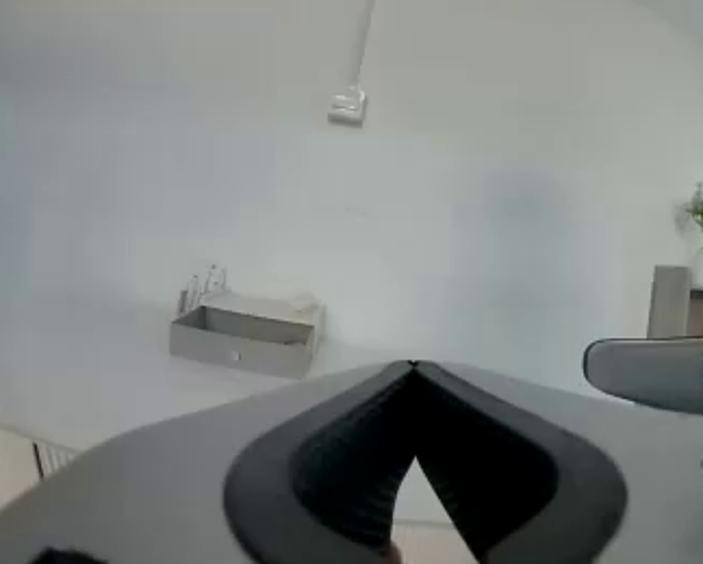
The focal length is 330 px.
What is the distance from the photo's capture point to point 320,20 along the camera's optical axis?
0.682 metres

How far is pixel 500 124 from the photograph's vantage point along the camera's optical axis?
2.262ft

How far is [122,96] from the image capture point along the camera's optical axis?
0.727 metres

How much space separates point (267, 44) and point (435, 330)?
0.824 metres

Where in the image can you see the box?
(244, 335)

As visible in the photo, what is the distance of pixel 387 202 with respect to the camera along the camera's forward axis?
0.725 m

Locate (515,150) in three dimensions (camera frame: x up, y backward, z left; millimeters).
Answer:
(317, -695, -403)

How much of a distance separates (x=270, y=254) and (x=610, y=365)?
700 millimetres

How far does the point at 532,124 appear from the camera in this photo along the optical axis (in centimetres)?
68.5

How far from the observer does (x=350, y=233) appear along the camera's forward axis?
736 mm

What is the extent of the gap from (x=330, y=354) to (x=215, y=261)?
1.104 feet

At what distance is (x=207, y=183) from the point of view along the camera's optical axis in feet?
2.426

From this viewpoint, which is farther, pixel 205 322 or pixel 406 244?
pixel 406 244

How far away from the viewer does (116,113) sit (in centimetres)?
73.3

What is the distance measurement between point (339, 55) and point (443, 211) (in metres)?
0.473

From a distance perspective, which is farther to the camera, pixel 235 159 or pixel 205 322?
pixel 235 159

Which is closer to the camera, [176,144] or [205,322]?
[205,322]

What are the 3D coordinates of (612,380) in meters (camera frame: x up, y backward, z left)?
(-0.053, -0.125, -0.118)
